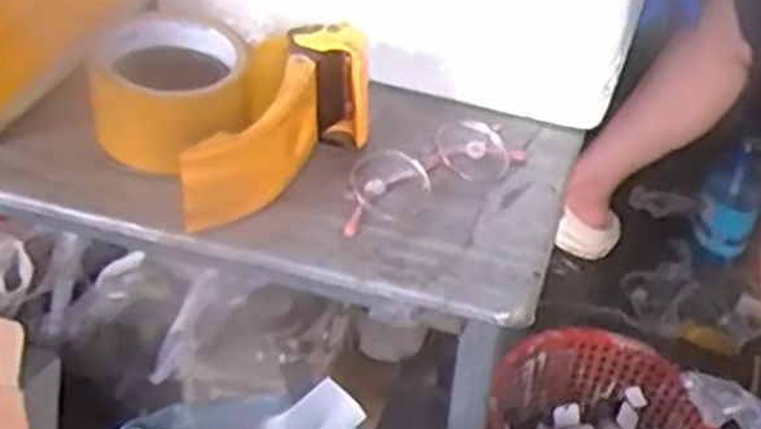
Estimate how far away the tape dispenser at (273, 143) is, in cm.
60.4
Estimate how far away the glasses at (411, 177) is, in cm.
62.1
